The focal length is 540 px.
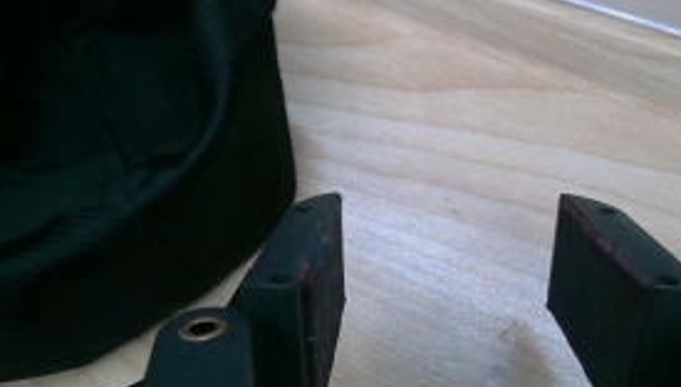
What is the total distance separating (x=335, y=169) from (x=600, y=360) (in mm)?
97

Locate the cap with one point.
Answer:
[68, 130]

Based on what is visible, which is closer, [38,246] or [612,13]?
[38,246]

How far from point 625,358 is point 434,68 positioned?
126 millimetres

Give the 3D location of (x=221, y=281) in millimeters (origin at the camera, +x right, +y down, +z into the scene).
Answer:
(-27, 20, 128)

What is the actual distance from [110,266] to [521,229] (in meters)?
0.099

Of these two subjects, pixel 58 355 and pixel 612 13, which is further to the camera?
pixel 612 13

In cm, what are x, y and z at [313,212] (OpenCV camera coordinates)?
(-0.4, 0.3, 9.6)

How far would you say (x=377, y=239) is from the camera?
14.5 centimetres

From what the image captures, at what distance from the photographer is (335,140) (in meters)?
0.166

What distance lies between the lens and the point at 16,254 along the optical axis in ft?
0.355

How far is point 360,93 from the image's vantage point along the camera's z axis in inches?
6.92

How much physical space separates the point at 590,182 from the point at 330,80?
8.8 cm

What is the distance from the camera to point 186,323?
69 millimetres

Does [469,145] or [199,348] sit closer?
[199,348]

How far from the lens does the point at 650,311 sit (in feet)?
0.213

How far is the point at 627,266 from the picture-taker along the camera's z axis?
7.1 centimetres

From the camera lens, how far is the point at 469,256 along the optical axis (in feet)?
0.456
